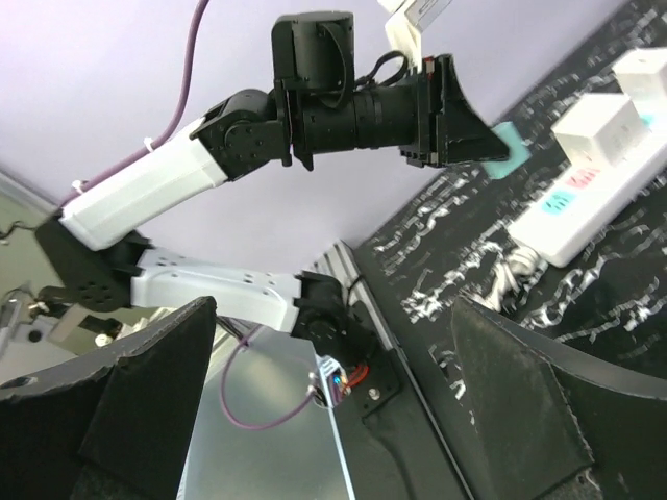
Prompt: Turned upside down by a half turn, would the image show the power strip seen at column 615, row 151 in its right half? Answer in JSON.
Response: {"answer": "no"}

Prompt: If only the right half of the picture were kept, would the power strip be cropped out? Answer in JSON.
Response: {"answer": "no"}

